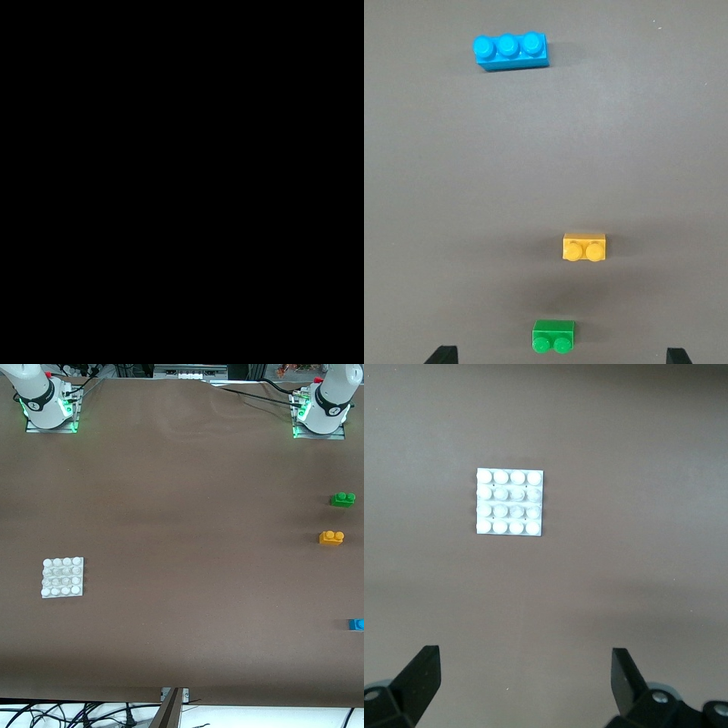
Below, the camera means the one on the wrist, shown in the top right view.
Would the jaws have to travel up or down in the wrist-cam image to be aimed directly at the blue brick at pixel (512, 49)? Answer: up
The green brick at pixel (552, 337): still ahead of the fingertips after they advance 10 inches in the direction they face? Answer: Yep.
How much more forward travel do the fingers need to be level with the yellow block at pixel (585, 248) in inches? Leave out the unit. Answer: 13.6
